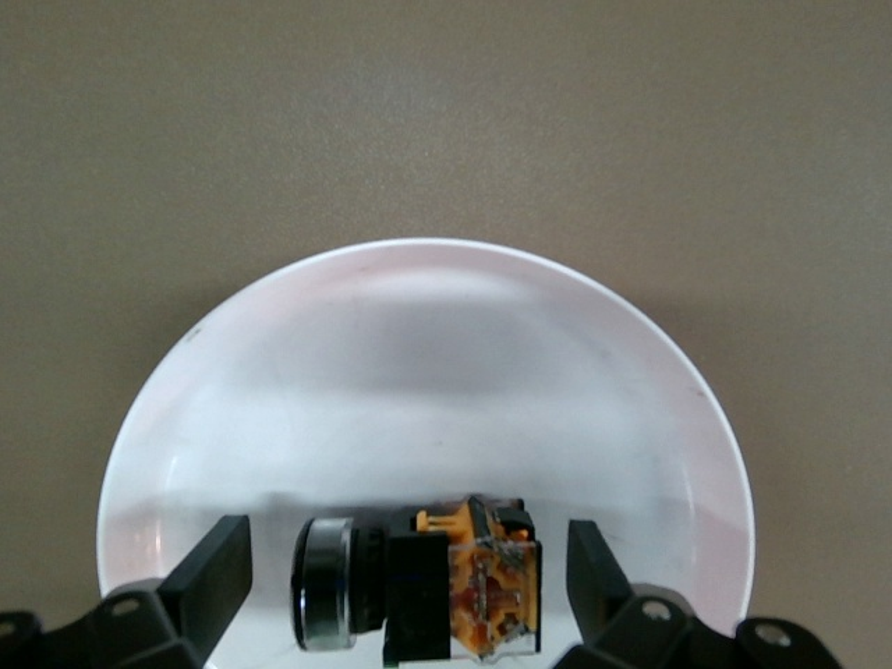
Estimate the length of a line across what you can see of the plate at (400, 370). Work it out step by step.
Real span ~ 16.9 cm
Edges: (112, 455), (740, 451)
Span in the image = sqrt((740 - 112)**2 + (455 - 451)**2) = 628 px
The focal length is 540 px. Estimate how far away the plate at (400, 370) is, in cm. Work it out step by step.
Distance from the camera = focal length * real span / span in the image = 540 * 16.9 / 628 = 14.5 cm
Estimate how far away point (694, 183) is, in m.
0.16
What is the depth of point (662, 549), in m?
0.17
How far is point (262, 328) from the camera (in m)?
0.15
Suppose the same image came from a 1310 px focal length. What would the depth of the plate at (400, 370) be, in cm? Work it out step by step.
Distance from the camera = focal length * real span / span in the image = 1310 * 16.9 / 628 = 35.3 cm
